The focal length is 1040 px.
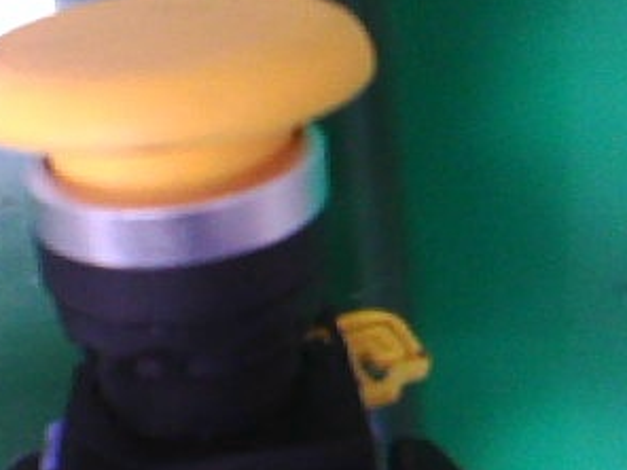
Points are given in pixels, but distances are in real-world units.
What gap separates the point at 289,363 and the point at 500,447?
12.0cm

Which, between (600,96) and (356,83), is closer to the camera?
(356,83)

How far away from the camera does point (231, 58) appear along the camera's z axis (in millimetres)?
90

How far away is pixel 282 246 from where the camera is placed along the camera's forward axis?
9.5 centimetres

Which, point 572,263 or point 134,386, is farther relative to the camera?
point 572,263

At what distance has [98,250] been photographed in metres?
0.091

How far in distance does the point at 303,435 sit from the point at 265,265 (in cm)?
1.9

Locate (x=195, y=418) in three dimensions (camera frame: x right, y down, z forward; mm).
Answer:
(-11, 18, 99)

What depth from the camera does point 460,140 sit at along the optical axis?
0.645 ft

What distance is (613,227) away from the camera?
20.8 cm

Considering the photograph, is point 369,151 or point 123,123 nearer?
point 123,123

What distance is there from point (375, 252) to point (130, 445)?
88 millimetres

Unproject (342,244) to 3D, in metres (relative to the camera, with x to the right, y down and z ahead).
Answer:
(0.005, 0.002, 0.178)

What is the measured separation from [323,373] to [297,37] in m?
0.036

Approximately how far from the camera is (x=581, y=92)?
0.657ft

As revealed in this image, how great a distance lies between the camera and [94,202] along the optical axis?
0.090 m

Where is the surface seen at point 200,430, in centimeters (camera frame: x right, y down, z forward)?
(-1.1, 1.9, 10.0)

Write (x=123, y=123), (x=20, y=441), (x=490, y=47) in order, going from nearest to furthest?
(x=123, y=123), (x=20, y=441), (x=490, y=47)

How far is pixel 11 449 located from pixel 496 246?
9.7 centimetres

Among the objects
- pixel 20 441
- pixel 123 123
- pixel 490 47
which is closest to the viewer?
pixel 123 123

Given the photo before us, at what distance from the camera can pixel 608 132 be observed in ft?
0.667

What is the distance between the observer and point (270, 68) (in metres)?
0.091
